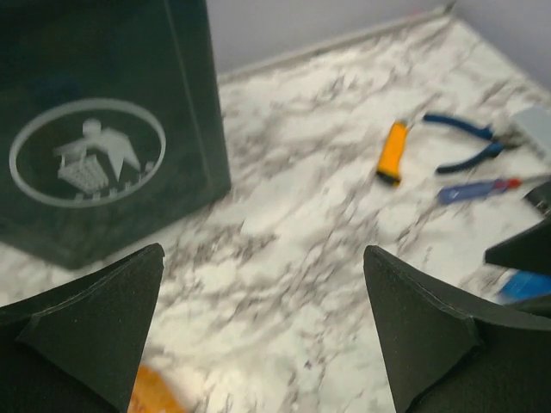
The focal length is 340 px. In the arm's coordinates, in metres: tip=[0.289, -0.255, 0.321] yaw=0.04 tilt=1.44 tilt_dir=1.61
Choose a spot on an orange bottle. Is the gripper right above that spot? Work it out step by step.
Orange bottle: pixel (151, 396)
Going straight down, the gripper lands at: (274, 359)
Error right in the image ≈ -0.123 m
Error up in the image ≈ -0.042 m
Image right, in the arm's axes = (cos(yaw), sin(yaw)) = (cos(0.04), sin(0.04)) = (0.999, 0.040)
Image up, in the arm's axes = (-sin(yaw), cos(yaw)) = (-0.040, 0.999)
Move = error right * image right + error up * image up = -0.123 * (0.999, 0.040) + (-0.042) * (-0.040, 0.999) = (-0.121, -0.047) m
Target = tip + move = (0.289, -0.255) + (-0.121, -0.047) = (0.168, -0.302) m
Length of the move = sqrt((-0.121)^2 + (-0.047)^2) = 0.130 m
Lined up (within 0.02 m)? 0.130 >= 0.02, so no
